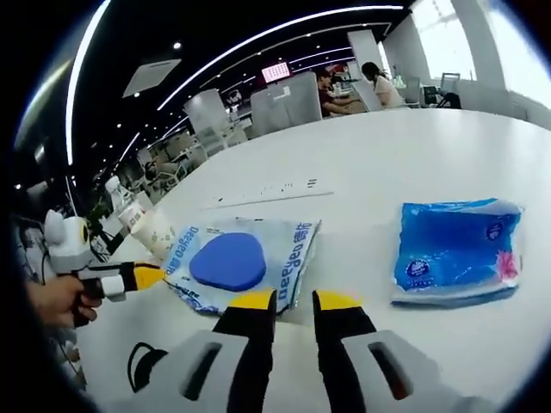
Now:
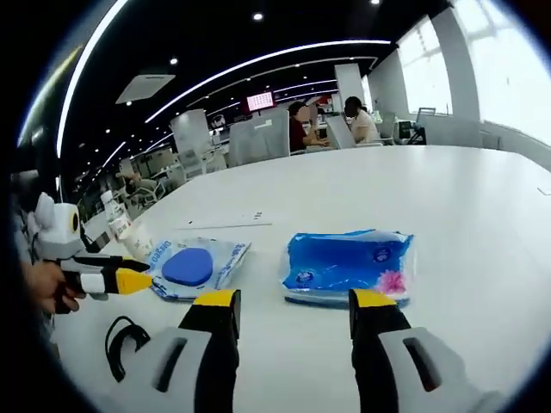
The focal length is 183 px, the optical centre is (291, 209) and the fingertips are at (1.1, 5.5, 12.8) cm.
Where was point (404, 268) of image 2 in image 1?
[514, 247]
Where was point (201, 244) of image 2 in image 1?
[242, 227]
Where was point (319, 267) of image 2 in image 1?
[432, 251]
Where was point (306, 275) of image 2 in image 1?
[419, 265]
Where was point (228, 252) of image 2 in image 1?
[286, 236]
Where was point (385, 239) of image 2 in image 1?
[504, 212]
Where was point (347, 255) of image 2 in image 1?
[461, 234]
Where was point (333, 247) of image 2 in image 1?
[448, 223]
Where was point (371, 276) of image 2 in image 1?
[490, 259]
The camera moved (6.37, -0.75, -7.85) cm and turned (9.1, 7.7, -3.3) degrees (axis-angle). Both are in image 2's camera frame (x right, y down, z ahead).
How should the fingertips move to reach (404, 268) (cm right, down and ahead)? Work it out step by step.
Same point in image 1: (514, 247)
Lens distortion: too large to triangulate
Depth ≈ 17.1 cm
Right of the camera ≈ 12.8 cm
Down from the camera ≈ 6.7 cm
Offset = (right, down, depth) − fingertips = (12.8, 6.7, 17.1) − (1.1, 5.5, 12.8) = (11.7, 1.2, 4.3) cm
Would the fingertips close on that exact spot? no
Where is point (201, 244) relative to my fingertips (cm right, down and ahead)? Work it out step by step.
Same point in image 1: (242, 227)
Lens distortion: too large to triangulate
Depth ≈ 29.6 cm
Right of the camera ≈ -16.2 cm
Down from the camera ≈ 6.4 cm
Offset = (right, down, depth) − fingertips = (-16.2, 6.4, 29.6) − (1.1, 5.5, 12.8) = (-17.3, 0.9, 16.8) cm
Would the fingertips close on that exact spot? no
